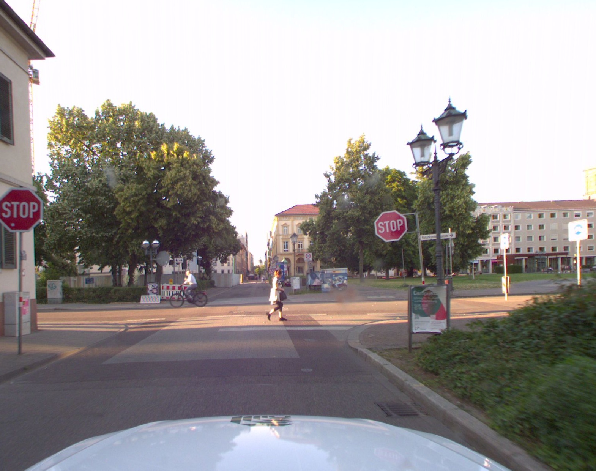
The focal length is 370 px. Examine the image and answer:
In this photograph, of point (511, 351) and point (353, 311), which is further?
point (353, 311)

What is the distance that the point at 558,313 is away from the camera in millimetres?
4949

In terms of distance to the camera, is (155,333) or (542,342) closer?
(542,342)

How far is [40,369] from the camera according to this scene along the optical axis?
6220 millimetres

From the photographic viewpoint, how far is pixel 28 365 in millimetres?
6305

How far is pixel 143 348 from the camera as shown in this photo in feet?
25.1

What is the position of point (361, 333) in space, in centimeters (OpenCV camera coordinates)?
(154, 247, 937)

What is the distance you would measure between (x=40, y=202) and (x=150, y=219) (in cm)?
1779

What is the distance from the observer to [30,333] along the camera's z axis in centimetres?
919

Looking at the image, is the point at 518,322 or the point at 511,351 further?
the point at 518,322

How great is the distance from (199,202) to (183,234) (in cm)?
255

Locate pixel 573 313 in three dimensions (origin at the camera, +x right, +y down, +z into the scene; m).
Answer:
(3.31, 0.97, 4.84)

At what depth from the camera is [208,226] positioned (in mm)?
24635

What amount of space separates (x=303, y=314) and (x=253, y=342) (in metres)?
5.60

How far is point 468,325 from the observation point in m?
5.89

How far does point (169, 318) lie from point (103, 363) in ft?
22.4

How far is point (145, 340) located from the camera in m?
8.64

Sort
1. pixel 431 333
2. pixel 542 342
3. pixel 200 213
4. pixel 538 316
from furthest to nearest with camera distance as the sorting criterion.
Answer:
pixel 200 213 > pixel 431 333 > pixel 538 316 > pixel 542 342

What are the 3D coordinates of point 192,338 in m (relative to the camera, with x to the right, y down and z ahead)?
(-2.66, 2.53, 8.71)

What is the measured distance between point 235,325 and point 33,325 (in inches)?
233

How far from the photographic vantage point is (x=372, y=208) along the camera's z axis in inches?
1535

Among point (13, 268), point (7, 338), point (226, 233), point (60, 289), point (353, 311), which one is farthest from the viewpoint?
point (226, 233)

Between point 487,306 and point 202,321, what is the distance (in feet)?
36.8
